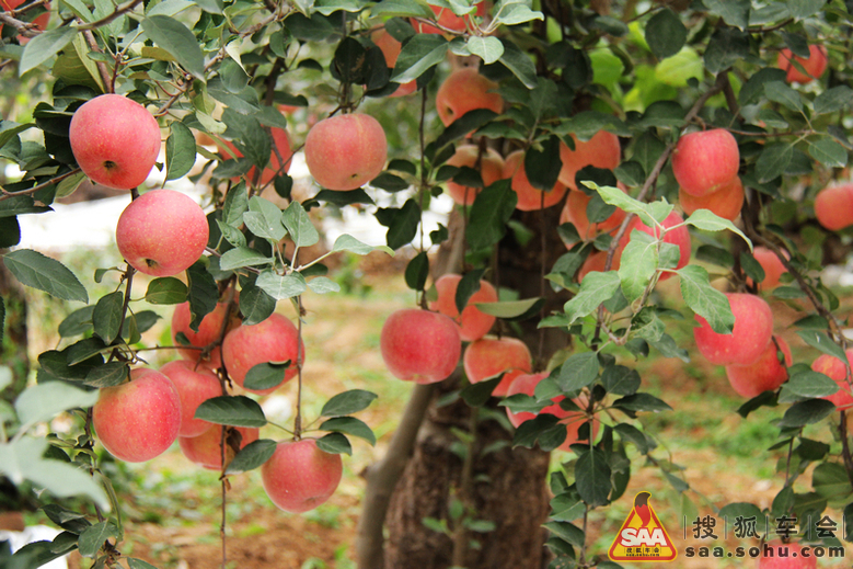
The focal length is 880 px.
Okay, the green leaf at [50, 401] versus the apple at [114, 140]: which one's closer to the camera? For the green leaf at [50, 401] versus the apple at [114, 140], closer to the camera is the green leaf.
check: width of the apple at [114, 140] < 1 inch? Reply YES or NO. NO
